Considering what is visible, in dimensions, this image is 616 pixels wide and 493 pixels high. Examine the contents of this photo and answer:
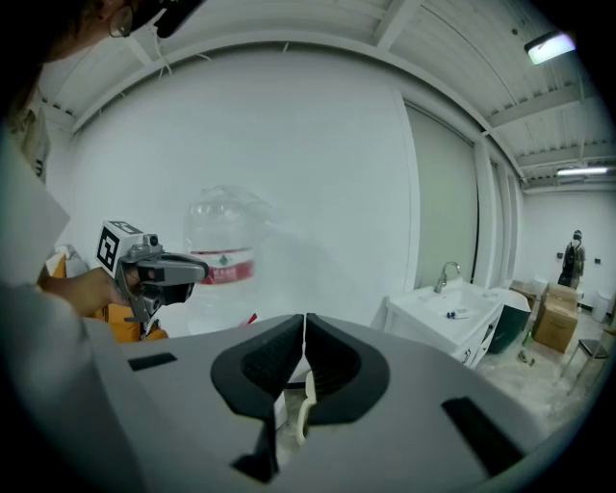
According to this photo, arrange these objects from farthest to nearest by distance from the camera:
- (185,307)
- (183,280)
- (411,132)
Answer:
(411,132), (185,307), (183,280)

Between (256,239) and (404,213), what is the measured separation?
95.0 cm

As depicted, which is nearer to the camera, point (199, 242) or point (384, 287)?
point (199, 242)

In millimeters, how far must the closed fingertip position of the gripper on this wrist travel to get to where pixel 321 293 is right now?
782

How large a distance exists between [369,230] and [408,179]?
0.51m

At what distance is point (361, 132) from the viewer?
814 mm

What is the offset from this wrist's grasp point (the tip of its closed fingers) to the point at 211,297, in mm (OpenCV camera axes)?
(-333, 131, 314)

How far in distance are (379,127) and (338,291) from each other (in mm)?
1179

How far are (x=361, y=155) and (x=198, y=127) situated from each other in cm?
110.6

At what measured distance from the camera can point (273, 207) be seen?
776mm

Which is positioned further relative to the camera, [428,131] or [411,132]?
[428,131]

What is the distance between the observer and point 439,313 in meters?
0.72

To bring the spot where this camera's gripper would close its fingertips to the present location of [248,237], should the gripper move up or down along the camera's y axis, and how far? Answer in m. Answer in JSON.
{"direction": "up", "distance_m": 0.072}

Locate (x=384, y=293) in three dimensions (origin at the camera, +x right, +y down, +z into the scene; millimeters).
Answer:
(503, 346, 910)

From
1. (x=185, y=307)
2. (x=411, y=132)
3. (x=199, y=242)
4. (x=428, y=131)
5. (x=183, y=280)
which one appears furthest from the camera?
(x=428, y=131)

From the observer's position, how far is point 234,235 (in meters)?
0.42

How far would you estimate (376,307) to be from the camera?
90.8 cm

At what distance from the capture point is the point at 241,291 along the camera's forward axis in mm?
459

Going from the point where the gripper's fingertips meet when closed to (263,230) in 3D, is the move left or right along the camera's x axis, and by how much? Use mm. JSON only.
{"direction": "left", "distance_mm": 171}

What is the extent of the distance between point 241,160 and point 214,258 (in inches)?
24.92

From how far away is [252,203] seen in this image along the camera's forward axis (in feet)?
1.49

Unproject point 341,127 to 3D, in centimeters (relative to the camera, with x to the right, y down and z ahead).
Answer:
(19.4, -75.3, 79.3)

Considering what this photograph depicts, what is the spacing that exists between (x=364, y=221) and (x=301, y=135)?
25.84 inches

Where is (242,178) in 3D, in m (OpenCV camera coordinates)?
(-0.394, -0.366, 0.743)

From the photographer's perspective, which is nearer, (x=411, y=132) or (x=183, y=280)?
(x=183, y=280)

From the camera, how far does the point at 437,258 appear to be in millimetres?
1168

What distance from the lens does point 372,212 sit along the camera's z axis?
0.86 metres
